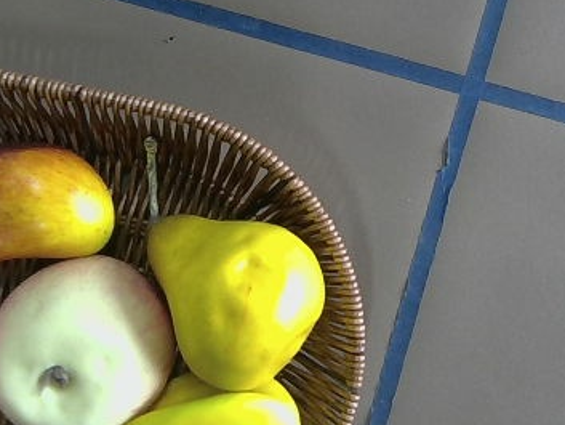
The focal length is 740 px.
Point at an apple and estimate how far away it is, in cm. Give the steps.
Location: (80, 340)
Edges: (30, 275), (124, 421)
Apparent size = √((124 − 30)² + (421 − 275)²) = 174 px
True size ≈ 7.7 cm
Depth = focal length × true size ÷ apparent size = 740 × 7.7 ÷ 174 = 32.7 cm
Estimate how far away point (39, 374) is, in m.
0.31
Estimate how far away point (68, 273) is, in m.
0.33
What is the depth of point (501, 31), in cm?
38.7
